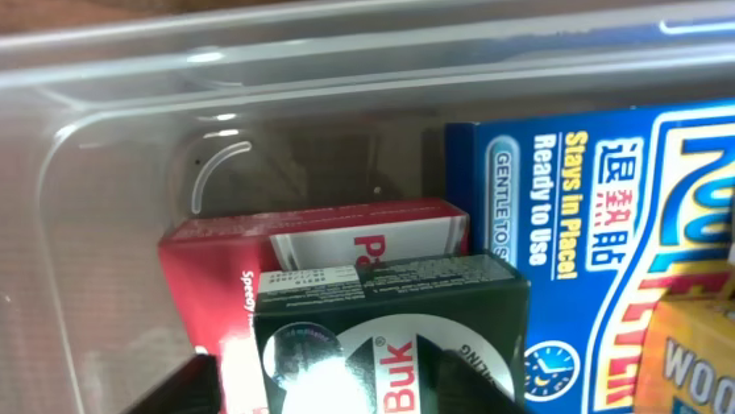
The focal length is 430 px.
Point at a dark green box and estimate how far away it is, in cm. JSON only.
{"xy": [358, 325], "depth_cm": 9.7}
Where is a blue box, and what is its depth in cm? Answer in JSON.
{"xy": [593, 190], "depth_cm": 11.6}
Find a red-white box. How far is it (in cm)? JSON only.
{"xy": [217, 252], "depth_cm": 11.7}
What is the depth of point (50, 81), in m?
0.14
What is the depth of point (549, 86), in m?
0.14
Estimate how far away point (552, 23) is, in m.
0.14
